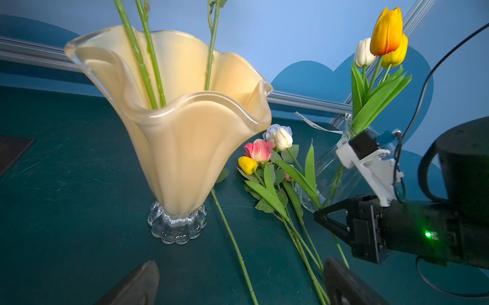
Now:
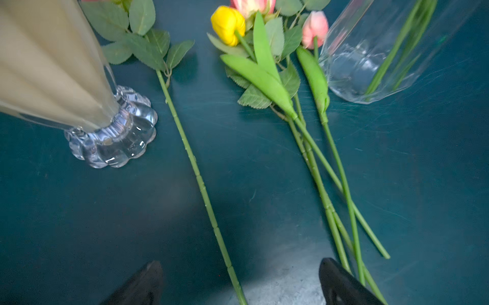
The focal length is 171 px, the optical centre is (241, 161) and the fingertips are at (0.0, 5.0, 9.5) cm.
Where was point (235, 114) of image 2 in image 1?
[252, 214]
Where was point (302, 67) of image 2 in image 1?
[286, 191]
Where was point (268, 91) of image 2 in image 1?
[273, 203]
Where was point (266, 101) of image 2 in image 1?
[271, 208]
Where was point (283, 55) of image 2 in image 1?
[275, 183]
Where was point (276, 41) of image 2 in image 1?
[272, 176]
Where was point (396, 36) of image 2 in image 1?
[331, 186]
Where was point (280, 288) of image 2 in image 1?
out of view
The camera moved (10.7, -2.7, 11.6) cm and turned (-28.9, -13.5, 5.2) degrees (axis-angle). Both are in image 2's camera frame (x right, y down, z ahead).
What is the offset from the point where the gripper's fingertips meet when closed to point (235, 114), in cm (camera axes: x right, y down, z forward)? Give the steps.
Same point in image 1: (252, 214)
Lens distortion: small
With the camera's turn undone = (252, 214) rotated by (28.9, 13.5, -5.2) degrees = (295, 123)
Disparity in x = 295 - 235 = 60 px
Pixels from centre = 295 - 241 = 54 px
Depth = (focal length * move right - pixels from centre * move ahead) / disparity = (171 * 10.7 - 54 * 11.6) / 60 = (1829.7 - 626.4) / 60 = 1203.3 / 60 = 20.1 cm
Right of the camera ~ -0.7 cm
Down from the camera ~ -5.1 cm
From the fingertips = (right, down, depth) - fingertips = (-0.7, -5.1, 20.1) - (0.0, 5.0, 9.5) = (-0.7, -10.1, 10.6) cm
Would closing now pinch that exact spot? no
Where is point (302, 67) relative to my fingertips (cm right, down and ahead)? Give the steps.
Same point in image 1: (286, 191)
Lens distortion: small
With the camera's turn undone = (286, 191) rotated by (28.9, 13.5, -5.2) degrees = (336, 93)
Disparity in x = 336 - 302 = 34 px
Pixels from centre = 336 - 241 = 95 px
Depth = (focal length * move right - pixels from centre * move ahead) / disparity = (171 * 10.7 - 95 * 11.6) / 34 = (1829.7 - 1102) / 34 = 727.7 / 34 = 21.4 cm
Right of the camera ~ 7.7 cm
Down from the camera ~ -11.0 cm
From the fingertips = (right, down, depth) - fingertips = (7.7, -11.0, 21.4) - (0.0, 5.0, 9.5) = (7.7, -16.0, 11.9) cm
Would closing now pinch that exact spot? no
